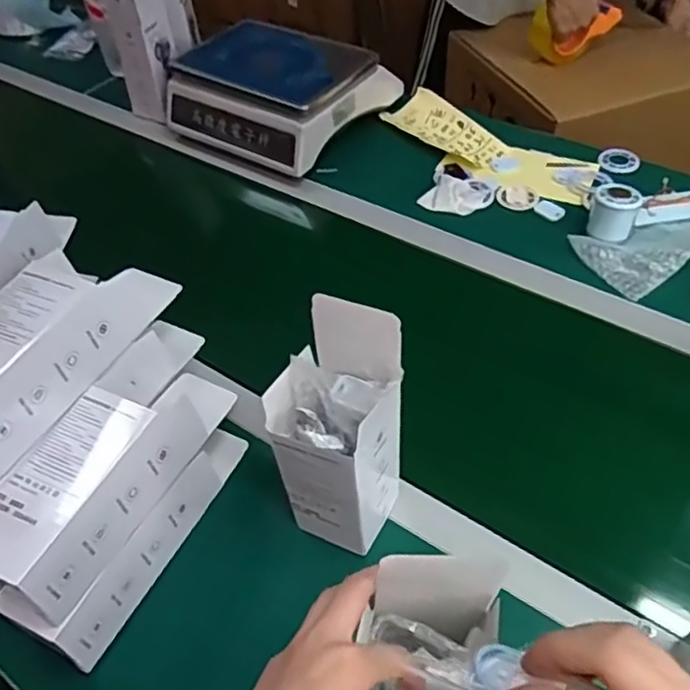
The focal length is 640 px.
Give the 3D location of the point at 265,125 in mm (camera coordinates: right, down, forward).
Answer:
(-115, -319, 932)

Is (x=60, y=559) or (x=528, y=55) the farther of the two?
(x=528, y=55)

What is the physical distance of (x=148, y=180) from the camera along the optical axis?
1314mm

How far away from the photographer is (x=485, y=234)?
857mm

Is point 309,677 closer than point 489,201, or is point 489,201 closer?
point 309,677

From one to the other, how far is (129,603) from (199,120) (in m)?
0.73

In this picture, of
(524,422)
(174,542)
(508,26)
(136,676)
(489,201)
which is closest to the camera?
(136,676)

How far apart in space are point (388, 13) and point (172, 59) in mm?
739

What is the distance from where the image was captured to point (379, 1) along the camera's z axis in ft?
5.05

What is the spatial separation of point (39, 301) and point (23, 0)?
1086 millimetres

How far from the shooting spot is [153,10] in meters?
0.97

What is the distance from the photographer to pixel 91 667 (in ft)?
1.74

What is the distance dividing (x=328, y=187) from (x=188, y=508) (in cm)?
53.1

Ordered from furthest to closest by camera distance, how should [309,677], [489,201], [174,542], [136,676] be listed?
[489,201] → [174,542] → [136,676] → [309,677]

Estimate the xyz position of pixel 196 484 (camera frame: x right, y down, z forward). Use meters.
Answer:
(-0.139, 0.131, 0.601)

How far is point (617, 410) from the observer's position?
77.1cm

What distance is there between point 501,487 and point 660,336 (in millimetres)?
260

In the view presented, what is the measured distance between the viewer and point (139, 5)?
3.102 ft

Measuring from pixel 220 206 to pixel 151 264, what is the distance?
223mm

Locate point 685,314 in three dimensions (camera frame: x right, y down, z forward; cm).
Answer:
(39.3, -3.5, 73.9)

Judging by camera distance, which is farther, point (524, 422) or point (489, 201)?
point (489, 201)

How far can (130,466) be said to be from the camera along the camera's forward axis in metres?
0.52

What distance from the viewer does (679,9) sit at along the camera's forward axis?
4.079ft
